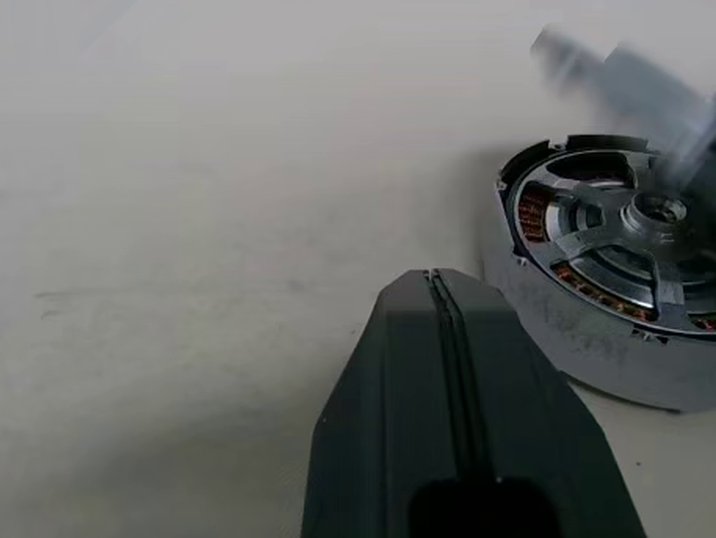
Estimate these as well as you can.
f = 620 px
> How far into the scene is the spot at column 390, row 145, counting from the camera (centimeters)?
About 23.5 cm
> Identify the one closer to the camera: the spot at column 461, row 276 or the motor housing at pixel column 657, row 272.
The spot at column 461, row 276
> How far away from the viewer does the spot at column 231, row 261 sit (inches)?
About 7.3 in
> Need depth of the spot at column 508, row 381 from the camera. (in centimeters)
About 6.8 cm
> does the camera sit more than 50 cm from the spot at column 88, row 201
No
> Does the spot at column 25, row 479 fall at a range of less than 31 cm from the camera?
Yes
